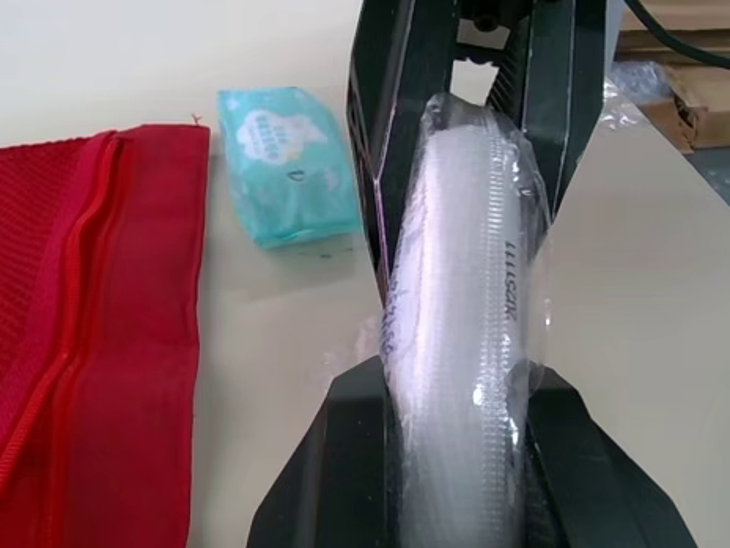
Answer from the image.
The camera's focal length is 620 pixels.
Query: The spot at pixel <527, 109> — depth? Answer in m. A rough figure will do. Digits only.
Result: 0.10
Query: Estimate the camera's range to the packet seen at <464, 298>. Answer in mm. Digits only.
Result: 72
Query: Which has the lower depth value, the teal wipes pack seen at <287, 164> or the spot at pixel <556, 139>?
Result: spot at pixel <556, 139>
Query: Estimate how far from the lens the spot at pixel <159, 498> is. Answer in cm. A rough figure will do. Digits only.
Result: 15
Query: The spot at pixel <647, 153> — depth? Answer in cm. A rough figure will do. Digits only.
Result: 26
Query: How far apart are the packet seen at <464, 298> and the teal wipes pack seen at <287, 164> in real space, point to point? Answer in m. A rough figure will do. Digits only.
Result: 0.16
